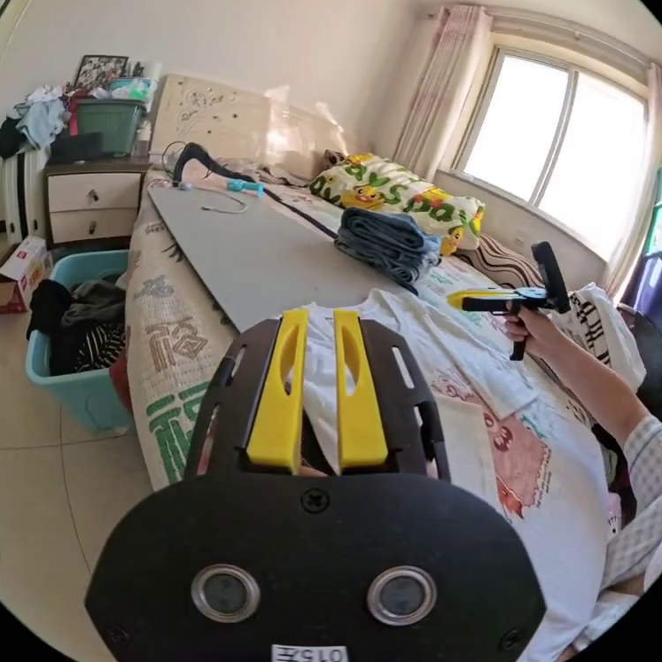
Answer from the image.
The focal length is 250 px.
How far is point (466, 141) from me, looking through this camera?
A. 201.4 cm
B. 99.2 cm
A.
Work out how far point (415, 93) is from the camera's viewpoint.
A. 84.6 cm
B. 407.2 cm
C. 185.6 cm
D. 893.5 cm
C.
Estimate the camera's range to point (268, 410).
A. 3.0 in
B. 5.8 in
A.
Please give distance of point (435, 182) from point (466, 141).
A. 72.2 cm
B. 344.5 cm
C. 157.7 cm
A.
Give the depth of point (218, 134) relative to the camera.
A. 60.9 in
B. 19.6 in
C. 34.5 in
A.
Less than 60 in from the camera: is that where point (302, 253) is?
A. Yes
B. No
A.
